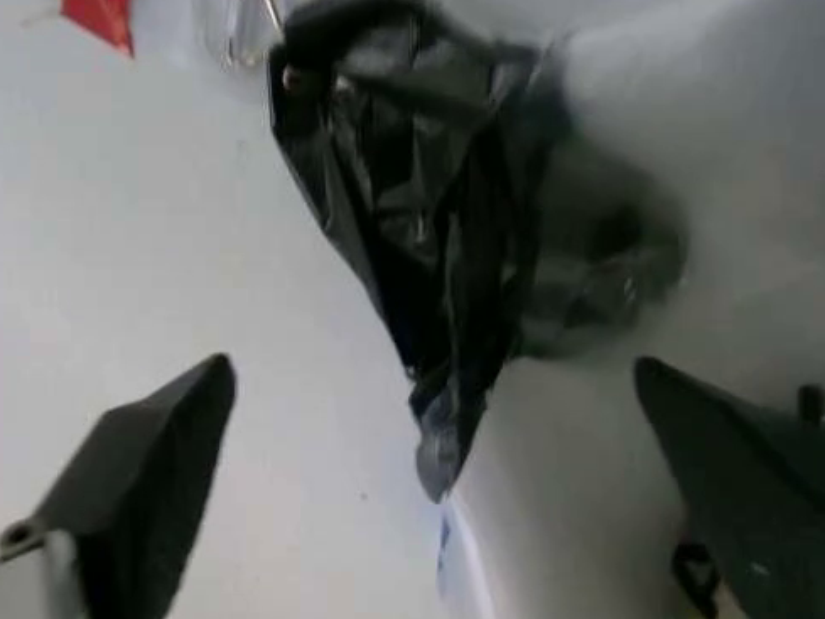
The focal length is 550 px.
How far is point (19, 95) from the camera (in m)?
0.199
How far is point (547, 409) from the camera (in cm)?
18.2
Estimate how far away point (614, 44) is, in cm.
13.1
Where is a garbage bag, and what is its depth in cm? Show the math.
Location: (439, 162)
Edges: (346, 261), (601, 153)
Apparent span = sqrt((601 - 346)^2 + (261 - 153)^2) = 277 px
Actual span ≈ 7.2 cm
Distance from the camera = focal length * actual span / apparent span = 550 * 7.2 / 277 = 14.3 cm
